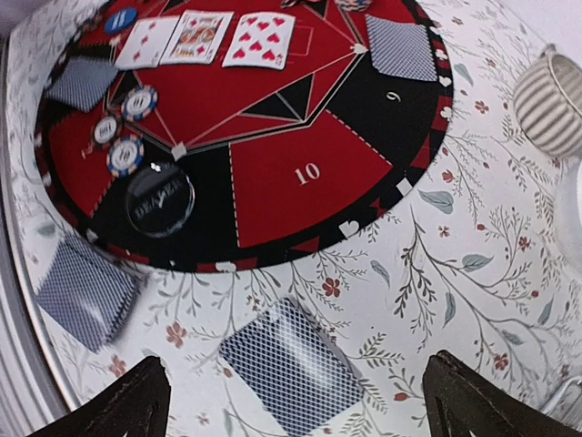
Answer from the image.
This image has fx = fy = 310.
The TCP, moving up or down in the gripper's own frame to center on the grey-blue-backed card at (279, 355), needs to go 90 millimetres down.
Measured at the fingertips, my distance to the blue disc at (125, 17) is 432 millimetres.
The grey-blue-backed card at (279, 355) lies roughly 122 millimetres from the fingertips.
